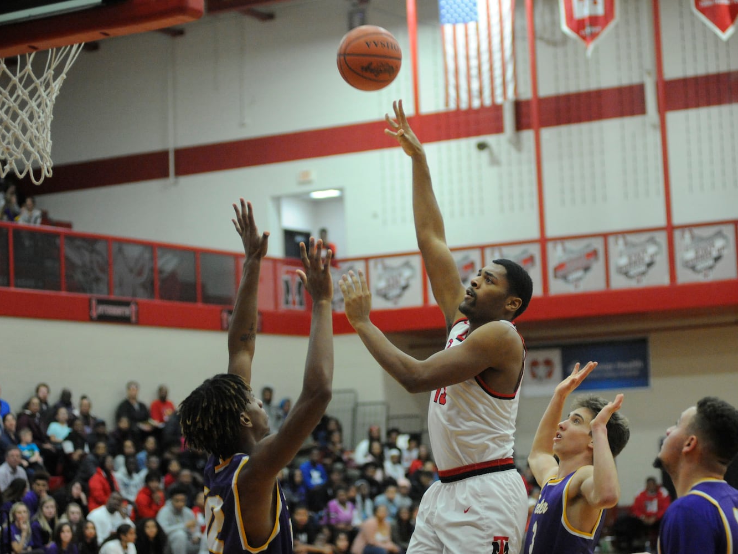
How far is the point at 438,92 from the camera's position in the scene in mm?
21676

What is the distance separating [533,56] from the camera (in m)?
19.6

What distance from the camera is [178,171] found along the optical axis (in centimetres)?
2379

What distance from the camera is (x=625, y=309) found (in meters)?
17.7

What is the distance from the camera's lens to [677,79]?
20.1m

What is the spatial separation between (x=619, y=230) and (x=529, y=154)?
2443 mm

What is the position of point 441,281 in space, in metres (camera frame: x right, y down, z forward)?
(0.37, 0.02, 5.09)

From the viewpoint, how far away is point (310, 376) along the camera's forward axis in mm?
3492

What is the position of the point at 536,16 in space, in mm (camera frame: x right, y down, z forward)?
(3477, -5405, 20770)

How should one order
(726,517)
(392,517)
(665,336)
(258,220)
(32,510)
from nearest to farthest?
(726,517), (32,510), (392,517), (665,336), (258,220)

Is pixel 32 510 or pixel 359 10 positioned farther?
pixel 359 10

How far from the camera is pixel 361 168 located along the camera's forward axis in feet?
73.1

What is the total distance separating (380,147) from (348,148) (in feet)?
2.71

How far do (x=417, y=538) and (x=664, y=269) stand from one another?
45.4 ft

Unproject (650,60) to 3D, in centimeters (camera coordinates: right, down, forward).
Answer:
(565, -435, 2006)

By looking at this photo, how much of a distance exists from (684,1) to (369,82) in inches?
577

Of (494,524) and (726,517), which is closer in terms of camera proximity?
(726,517)

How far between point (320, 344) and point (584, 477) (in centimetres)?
143

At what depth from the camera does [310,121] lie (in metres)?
22.9

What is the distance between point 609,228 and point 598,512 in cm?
1647

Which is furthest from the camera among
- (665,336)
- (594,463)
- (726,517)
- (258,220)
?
(258,220)

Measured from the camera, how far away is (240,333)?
14.7 ft

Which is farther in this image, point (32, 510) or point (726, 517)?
point (32, 510)
